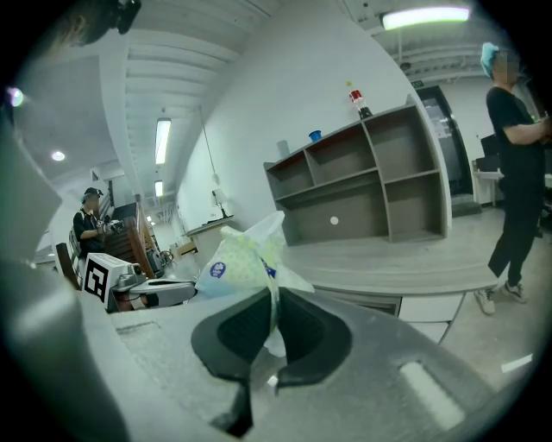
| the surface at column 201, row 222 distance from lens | 240.3cm. |
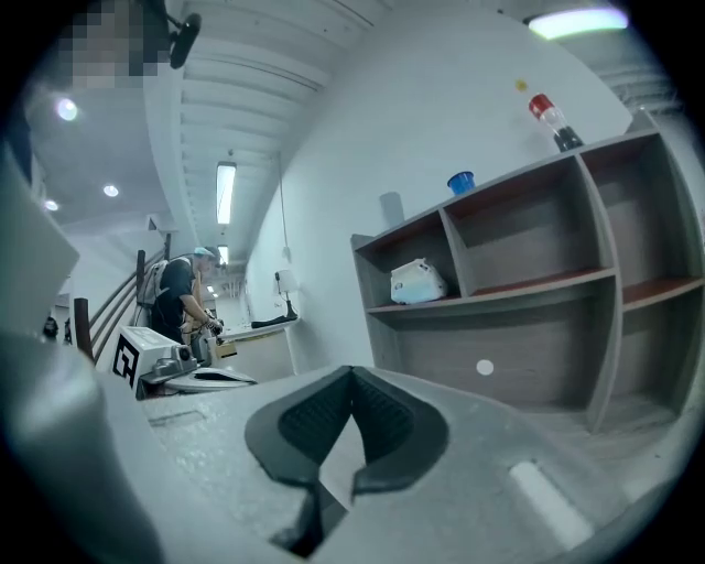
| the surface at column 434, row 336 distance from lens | 49.3cm. |
